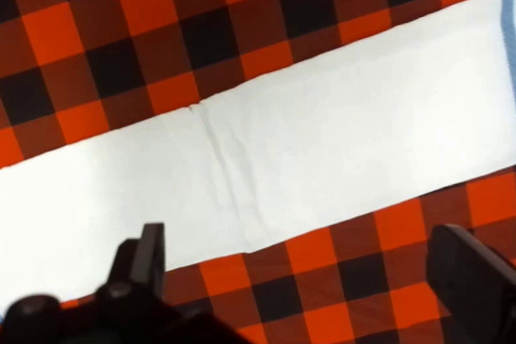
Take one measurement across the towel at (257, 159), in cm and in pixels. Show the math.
Actual size ≈ 14.3 cm
Edge pixels: (234, 88), (283, 239)
Size in the image = √((283 − 234)² + (239 − 88)²) = 159 px
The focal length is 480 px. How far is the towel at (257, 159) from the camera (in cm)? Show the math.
Distance from the camera = focal length × actual size ÷ size in the image = 480 × 14.3 ÷ 159 = 43.2 cm
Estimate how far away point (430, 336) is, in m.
0.46
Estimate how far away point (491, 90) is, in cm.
39.8
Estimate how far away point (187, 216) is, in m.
0.43
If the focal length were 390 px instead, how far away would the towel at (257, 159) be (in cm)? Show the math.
Distance from the camera = focal length × actual size ÷ size in the image = 390 × 14.3 ÷ 159 = 35.1 cm
